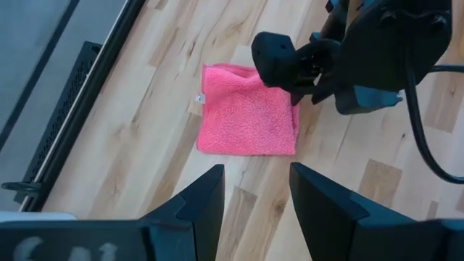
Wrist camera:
### Do we move right or left to line up with the small white tag seen at (200,98)?
Left

### Fingertips: closer than 100 mm to the towel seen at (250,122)?
No

### Measured only along the gripper's pointing direction, how far away from the fingertips is the small white tag seen at (200,98)?
313 mm

